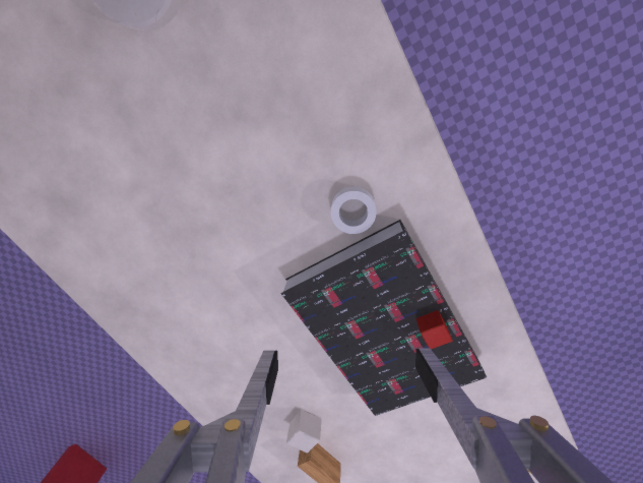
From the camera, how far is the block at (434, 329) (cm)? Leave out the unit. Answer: 36
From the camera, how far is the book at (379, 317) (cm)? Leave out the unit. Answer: 40
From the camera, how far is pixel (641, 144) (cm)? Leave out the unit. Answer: 110
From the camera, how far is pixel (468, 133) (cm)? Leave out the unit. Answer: 112
